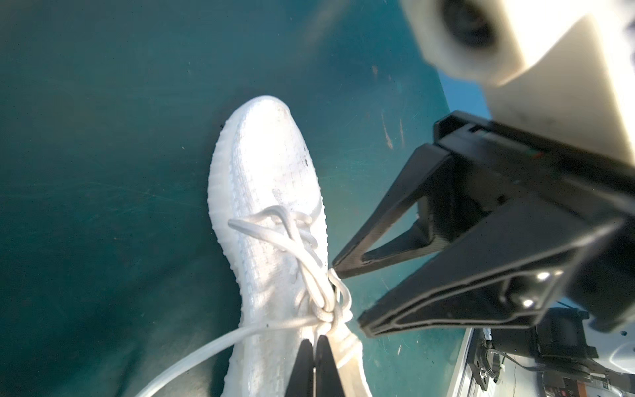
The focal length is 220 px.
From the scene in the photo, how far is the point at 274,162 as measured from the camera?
0.162 metres

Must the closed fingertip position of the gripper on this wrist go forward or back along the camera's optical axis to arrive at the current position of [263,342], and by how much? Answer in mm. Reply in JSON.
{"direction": "forward", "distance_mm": 27}

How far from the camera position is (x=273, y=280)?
0.131 m

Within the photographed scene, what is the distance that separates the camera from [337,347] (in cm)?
11.8

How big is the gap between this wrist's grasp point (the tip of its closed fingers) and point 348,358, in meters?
0.038

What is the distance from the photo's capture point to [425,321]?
96mm

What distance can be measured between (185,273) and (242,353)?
0.058m

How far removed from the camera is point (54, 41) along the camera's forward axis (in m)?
0.120

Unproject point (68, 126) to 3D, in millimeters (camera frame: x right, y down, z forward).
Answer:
(-130, -45, 118)

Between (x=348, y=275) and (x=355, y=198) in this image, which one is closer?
(x=348, y=275)

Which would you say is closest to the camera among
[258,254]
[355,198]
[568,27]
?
[568,27]

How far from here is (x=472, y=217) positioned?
0.121 meters

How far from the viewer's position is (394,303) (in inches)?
3.72

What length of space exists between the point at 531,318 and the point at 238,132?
0.587 feet

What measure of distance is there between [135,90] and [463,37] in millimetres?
174

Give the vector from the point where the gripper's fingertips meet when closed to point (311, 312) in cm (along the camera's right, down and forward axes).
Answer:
(0.0, -0.2, 2.5)

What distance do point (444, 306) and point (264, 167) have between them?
0.128 m

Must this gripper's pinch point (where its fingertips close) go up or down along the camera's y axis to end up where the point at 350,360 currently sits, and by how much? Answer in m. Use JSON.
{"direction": "down", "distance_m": 0.023}

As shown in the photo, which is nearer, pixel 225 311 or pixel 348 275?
pixel 348 275

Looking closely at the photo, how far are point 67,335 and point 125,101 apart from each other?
12.2 cm

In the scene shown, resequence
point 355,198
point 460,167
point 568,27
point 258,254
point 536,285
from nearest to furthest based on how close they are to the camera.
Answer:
point 568,27 < point 536,285 < point 460,167 < point 258,254 < point 355,198

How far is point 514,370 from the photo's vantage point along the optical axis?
0.468m

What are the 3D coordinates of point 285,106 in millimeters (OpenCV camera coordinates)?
(-22, -82, 178)

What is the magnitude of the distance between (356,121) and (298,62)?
0.305 feet

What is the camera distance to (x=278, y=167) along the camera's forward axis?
16.5 cm

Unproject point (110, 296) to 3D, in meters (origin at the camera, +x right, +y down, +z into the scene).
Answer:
(-0.107, 0.040, 0.117)

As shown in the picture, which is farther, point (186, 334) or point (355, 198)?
point (355, 198)
